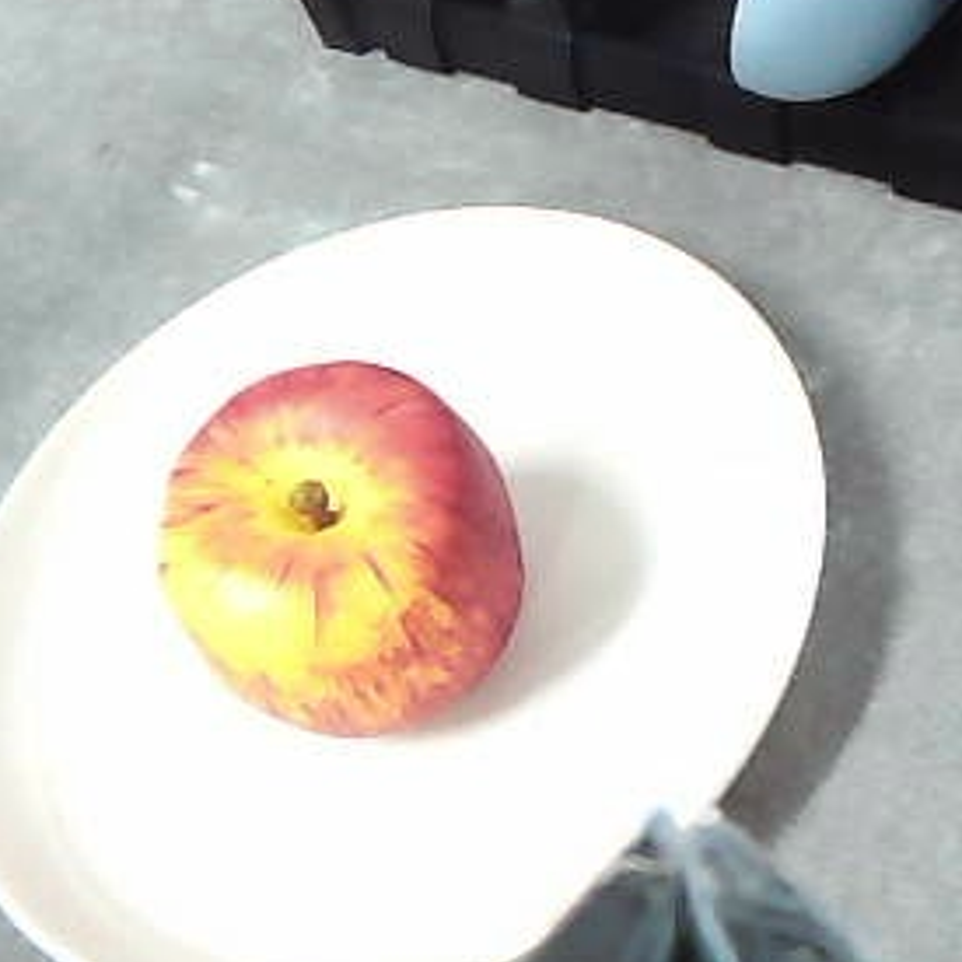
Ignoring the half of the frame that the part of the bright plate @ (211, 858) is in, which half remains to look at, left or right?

right

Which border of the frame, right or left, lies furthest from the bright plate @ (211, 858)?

right

